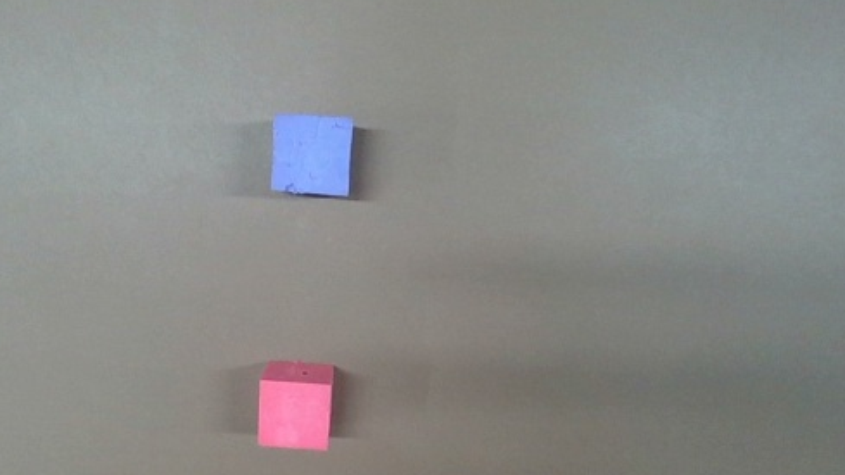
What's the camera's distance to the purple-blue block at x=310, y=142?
51.7 cm.

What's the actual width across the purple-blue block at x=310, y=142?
5.9 cm.

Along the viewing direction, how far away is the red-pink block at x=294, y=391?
56.2 cm.

